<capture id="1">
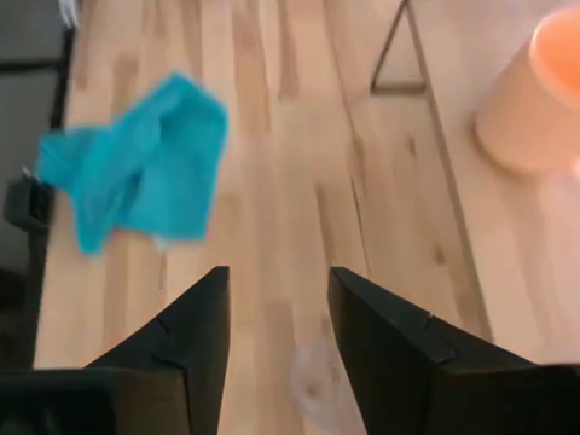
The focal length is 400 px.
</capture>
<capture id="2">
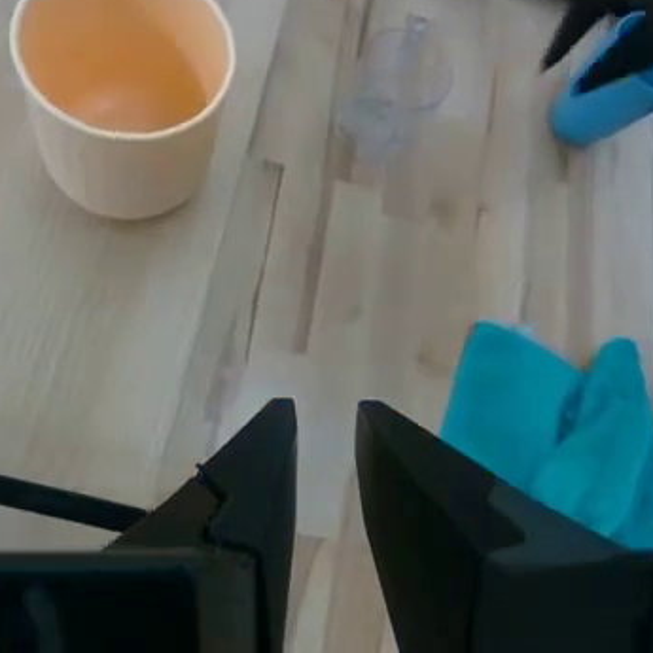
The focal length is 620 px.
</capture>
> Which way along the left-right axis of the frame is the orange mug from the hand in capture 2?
Left.
